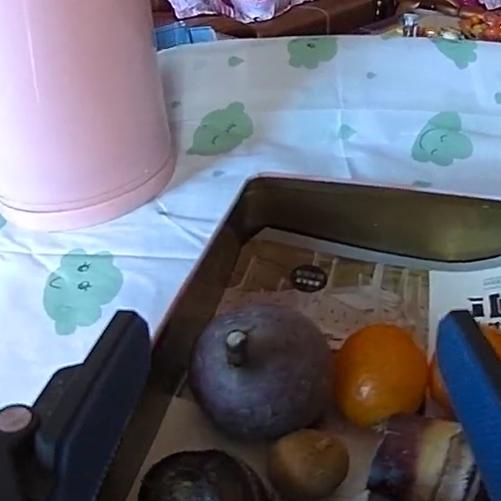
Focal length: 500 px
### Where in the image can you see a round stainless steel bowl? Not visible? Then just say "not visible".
not visible

### Find the small brown-green fruit. Give the pixel, then the depth in centimeters. Not visible? Then just say "not visible".
307,463, 14 centimetres

### Point to a white cloth, then give the depth in centimeters. Not visible? Then just say "not visible".
387,113, 40 centimetres

### Locate a large purple fruit and estimate the distance from the camera (centimeters). Not visible? Then just say "not visible".
260,370, 15 centimetres

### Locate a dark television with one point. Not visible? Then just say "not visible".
not visible

### Find the pink kettle. Give the pixel, then the depth in centimeters. Not visible? Then just say "not visible".
53,32, 25 centimetres

